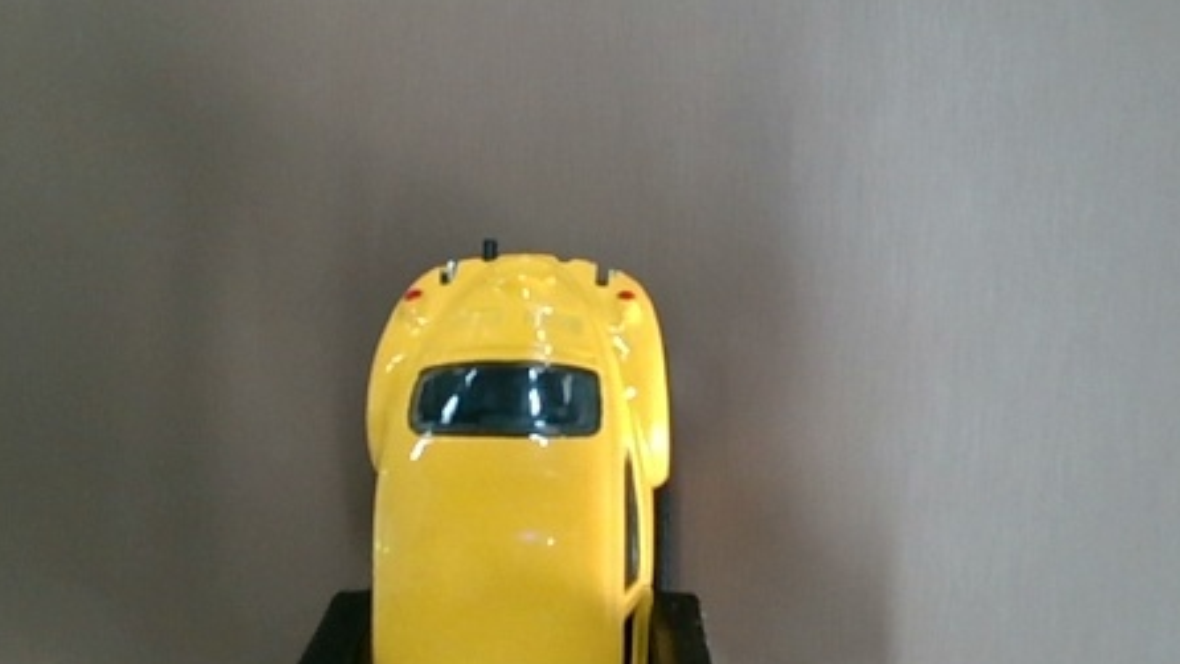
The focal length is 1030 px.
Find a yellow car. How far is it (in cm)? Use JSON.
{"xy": [519, 382], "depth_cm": 13.2}
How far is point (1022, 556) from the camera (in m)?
0.157
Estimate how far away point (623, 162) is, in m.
0.166
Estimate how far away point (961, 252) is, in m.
0.159
